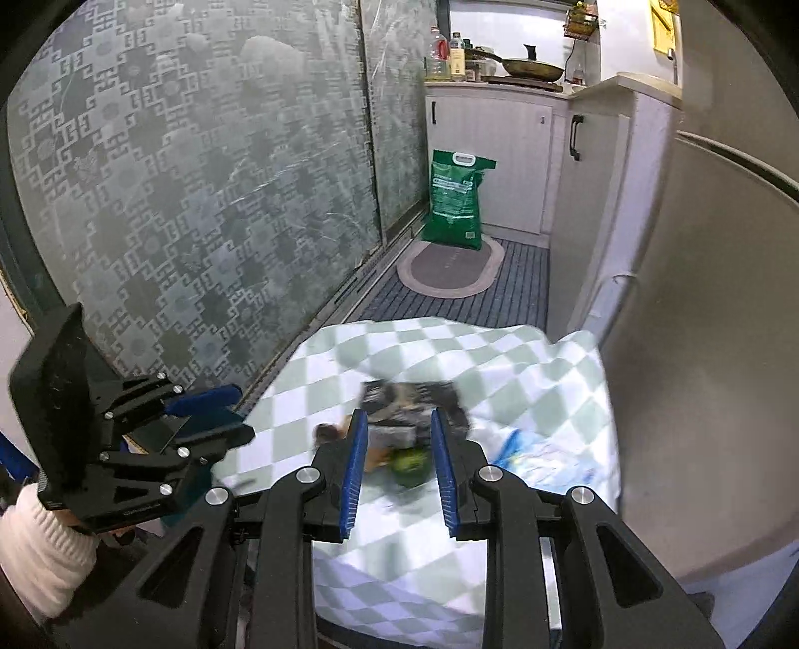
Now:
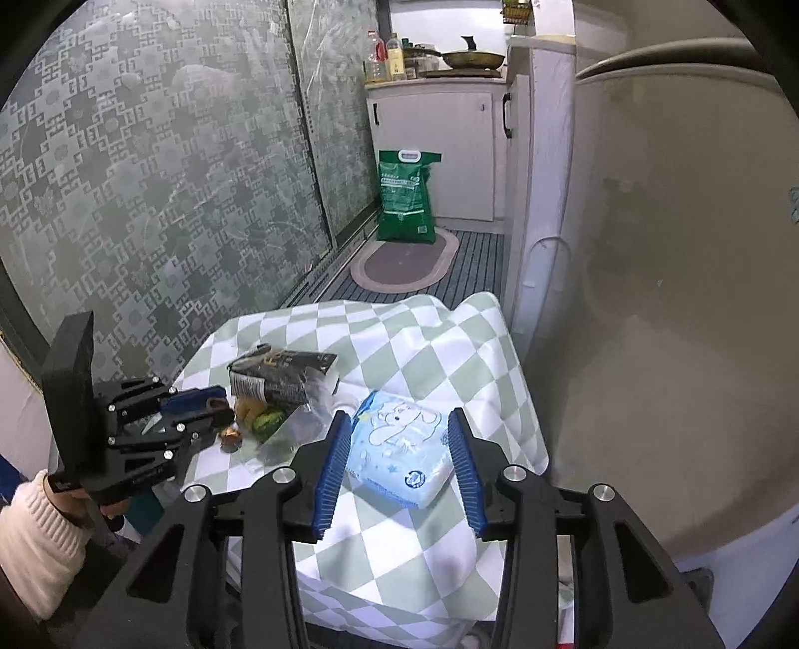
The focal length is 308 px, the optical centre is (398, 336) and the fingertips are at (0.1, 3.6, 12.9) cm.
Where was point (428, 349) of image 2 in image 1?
[554, 389]
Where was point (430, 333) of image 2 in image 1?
[550, 372]
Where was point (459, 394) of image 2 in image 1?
[580, 435]
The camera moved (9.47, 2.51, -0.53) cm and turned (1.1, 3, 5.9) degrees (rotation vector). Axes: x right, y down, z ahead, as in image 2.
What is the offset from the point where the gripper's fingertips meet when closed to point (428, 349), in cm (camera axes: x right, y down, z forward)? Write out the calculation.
In image 1: (554, 389)
Lens distortion: too large to triangulate
Depth by eye ~ 23.2 cm
Right of the camera = (x - centre x) * depth / focal length = (428 - 398) * 23.2 / 308 = 2.3 cm
Down from the camera = (y - centre y) * depth / focal length = (349 - 336) * 23.2 / 308 = 1.0 cm
From the fingertips = (right, down, depth) - fingertips = (2.3, 1.0, 23.2) - (0.1, 3.6, 12.9) = (2.2, -2.6, 10.3) cm
Between the fingers? no
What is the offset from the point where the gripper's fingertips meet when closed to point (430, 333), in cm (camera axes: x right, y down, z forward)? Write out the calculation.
In image 1: (550, 372)
Lens distortion: too large to triangulate
Depth by eye ~ 24.7 cm
Right of the camera = (x - centre x) * depth / focal length = (430 - 398) * 24.7 / 308 = 2.6 cm
Down from the camera = (y - centre y) * depth / focal length = (333 - 336) * 24.7 / 308 = -0.2 cm
From the fingertips = (right, down, depth) - fingertips = (2.6, -0.2, 24.7) - (0.1, 3.6, 12.9) = (2.5, -3.8, 11.8) cm
Between the fingers? no
